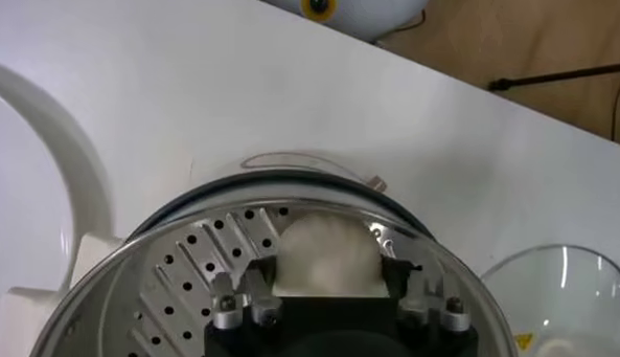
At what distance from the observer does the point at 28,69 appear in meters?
0.343

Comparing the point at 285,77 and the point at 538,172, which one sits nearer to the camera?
the point at 285,77

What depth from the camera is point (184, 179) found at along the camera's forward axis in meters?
0.386

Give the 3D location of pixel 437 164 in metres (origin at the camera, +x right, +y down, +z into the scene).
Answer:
(0.154, -0.016, 0.414)

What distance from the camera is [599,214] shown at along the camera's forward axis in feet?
1.483

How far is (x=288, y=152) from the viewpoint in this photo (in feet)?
1.286

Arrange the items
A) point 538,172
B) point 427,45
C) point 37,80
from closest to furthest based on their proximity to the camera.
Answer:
point 37,80 < point 538,172 < point 427,45

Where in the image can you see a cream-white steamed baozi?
[326,251]

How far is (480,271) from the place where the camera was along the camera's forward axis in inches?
17.88

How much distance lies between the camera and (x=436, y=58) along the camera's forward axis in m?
1.115

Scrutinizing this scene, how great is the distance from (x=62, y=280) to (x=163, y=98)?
234 millimetres

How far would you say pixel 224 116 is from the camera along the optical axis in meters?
0.375

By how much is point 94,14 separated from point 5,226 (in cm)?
24.5

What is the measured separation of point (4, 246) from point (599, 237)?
736 mm

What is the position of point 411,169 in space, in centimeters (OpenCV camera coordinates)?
(12.1, -1.1, 41.2)

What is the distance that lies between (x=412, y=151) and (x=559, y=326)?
353 millimetres

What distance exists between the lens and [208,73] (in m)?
0.364

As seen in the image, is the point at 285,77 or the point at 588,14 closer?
the point at 285,77
